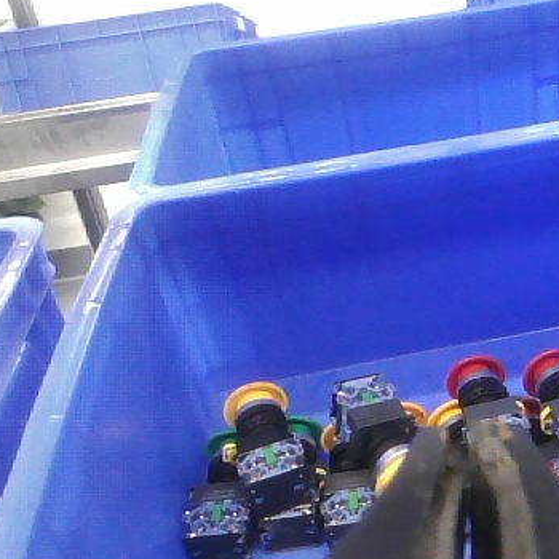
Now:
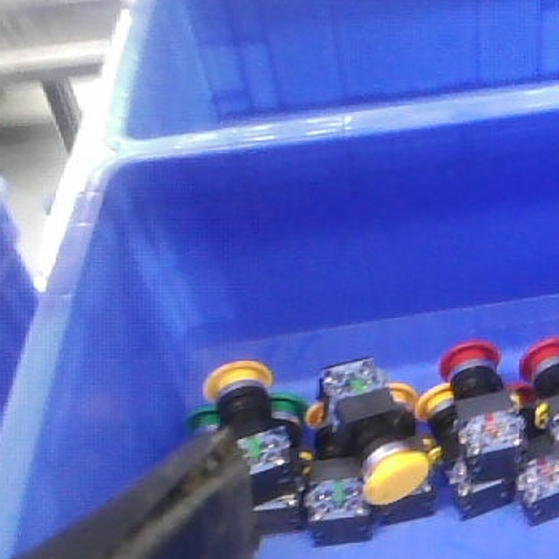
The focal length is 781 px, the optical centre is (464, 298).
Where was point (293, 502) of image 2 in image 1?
[309, 511]
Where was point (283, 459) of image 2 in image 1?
[298, 464]
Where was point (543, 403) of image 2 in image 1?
[547, 406]
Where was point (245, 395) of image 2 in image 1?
[262, 411]
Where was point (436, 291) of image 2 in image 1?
[444, 325]
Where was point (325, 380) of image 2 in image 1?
[337, 395]
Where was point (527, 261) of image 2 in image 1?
[529, 291]
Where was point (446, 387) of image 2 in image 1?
[454, 403]
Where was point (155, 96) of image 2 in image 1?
[181, 161]
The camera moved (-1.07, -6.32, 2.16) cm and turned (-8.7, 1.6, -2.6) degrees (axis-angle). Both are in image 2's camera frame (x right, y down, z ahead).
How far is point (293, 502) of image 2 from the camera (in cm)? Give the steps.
Same point in image 1: (309, 511)
Lens distortion: small
Without the rotation = (309, 511) rotated by (8.7, -1.6, 2.6) degrees = (284, 381)
Shift in y = 381 - 502 = -121 px
Pixels from centre = 381 - 298 = 83 px
Depth = (focal length * move down - pixels from centre * move ahead) / shift = (781 * (-6.32) - 83 * 2.16) / (-121) = (-4935.92 - 179.28) / (-121) = -5115.2 / (-121) = 42.3 cm
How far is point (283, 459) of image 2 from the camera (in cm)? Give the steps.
Same point in image 1: (298, 464)
Lens distortion: small
Without the rotation = (298, 464) rotated by (8.7, -1.6, 2.6) degrees = (274, 336)
Shift in y = 336 - 459 = -123 px
Pixels from centre = 336 - 298 = 38 px
Depth = (focal length * move down - pixels from centre * move ahead) / shift = (781 * (-6.32) - 38 * 2.16) / (-123) = (-4935.92 - 82.08) / (-123) = -5018 / (-123) = 40.8 cm
